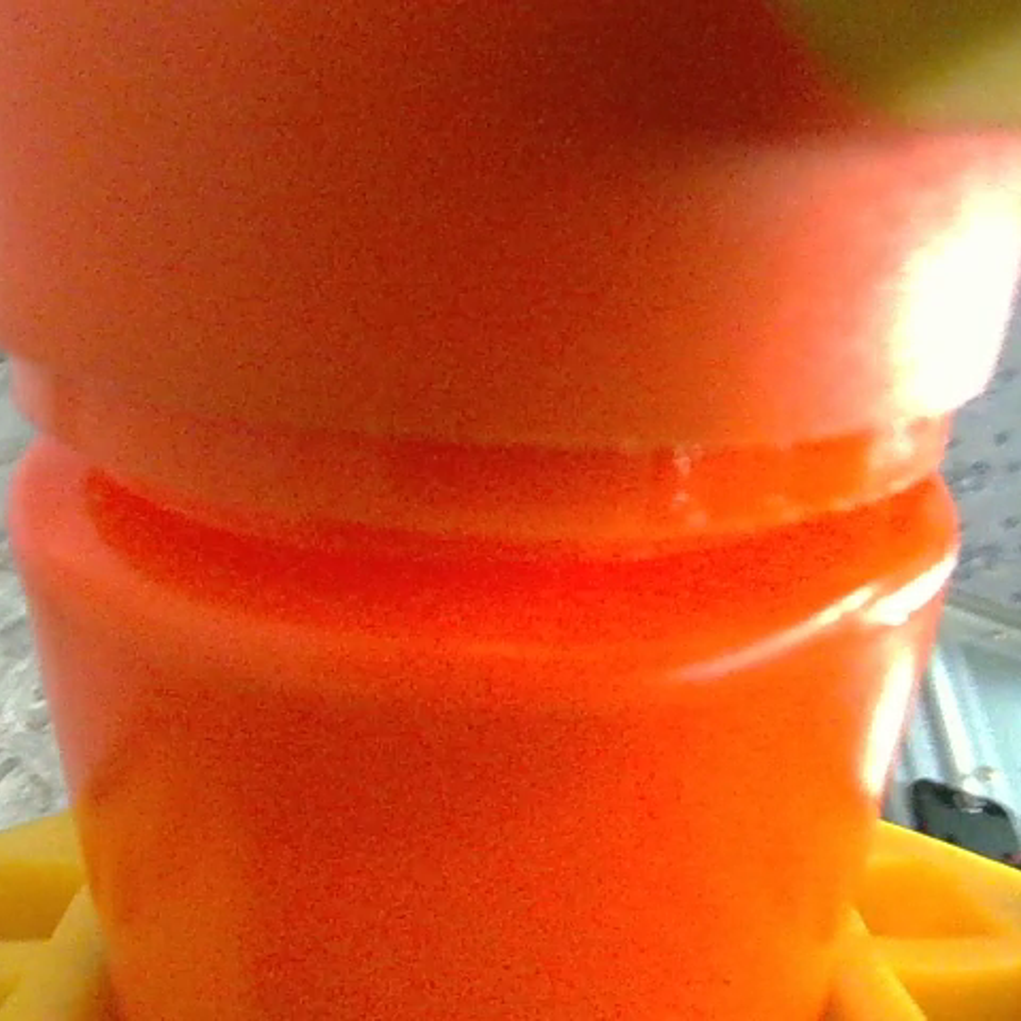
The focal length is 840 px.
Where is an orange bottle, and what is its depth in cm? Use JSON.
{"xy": [498, 362], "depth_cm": 4.2}
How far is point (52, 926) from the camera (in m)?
0.069
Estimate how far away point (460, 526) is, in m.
0.046
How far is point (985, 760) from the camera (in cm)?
58.8
